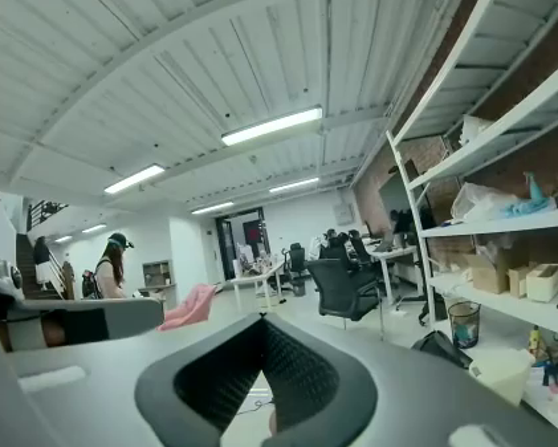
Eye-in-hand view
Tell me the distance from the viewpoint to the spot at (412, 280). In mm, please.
2747
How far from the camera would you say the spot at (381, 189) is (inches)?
101.4
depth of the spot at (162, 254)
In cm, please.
403.2
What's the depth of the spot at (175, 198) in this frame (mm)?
4295
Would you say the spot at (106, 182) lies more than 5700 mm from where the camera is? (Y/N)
N
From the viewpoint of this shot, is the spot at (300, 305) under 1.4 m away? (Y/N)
N
